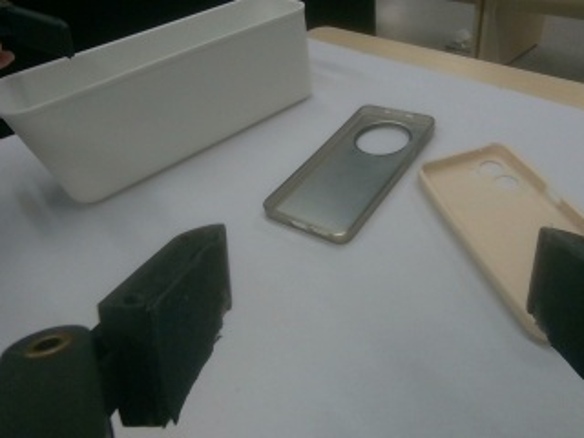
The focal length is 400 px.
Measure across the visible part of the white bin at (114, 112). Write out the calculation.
Actual size ≈ 25.8 cm
Edge pixels: (28, 146), (307, 54)
Size in pixels = √((307 − 28)² + (146 − 54)²) = 294 px
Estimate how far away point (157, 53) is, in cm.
41.0
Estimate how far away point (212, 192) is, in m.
0.340
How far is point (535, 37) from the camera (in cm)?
207.9
